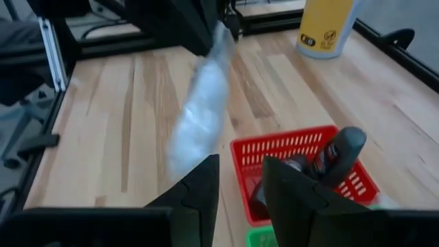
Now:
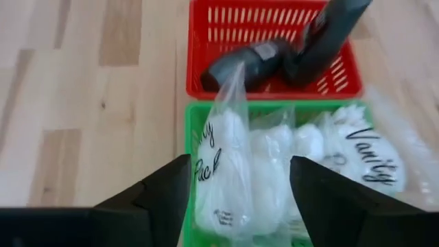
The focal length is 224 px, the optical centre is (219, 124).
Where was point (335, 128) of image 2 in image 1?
hidden
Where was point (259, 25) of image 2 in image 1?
[280, 148]
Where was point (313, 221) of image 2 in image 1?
on the gripper
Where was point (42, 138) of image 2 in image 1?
out of view
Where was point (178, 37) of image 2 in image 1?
hidden
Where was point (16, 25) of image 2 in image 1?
[91, 176]
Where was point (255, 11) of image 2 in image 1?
[277, 141]
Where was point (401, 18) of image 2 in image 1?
[383, 119]
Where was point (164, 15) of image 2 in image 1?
hidden
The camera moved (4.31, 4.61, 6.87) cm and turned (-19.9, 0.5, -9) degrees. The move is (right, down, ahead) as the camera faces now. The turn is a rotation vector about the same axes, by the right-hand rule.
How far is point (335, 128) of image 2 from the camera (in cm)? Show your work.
Match in image 1: hidden, so can't triangulate
Depth by eye ≈ 16.7 cm
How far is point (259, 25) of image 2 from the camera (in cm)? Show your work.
Match in image 1: (280, 148)
Lens distortion: small
Without the rotation = (280, 148) rotated by (19.9, -0.5, 9) degrees = (281, 79)
Disparity in y = 79 − 25 = 54 px
Pixels from centre = 79 − 124 = -45 px
Depth = (focal length × move down − pixels from centre × move ahead) / disparity = (224 × 4.61 − (-45) × 6.87) / 54 = (1032.64 − (-309.15)) / 54 = 1341.79 / 54 = 24.8 cm
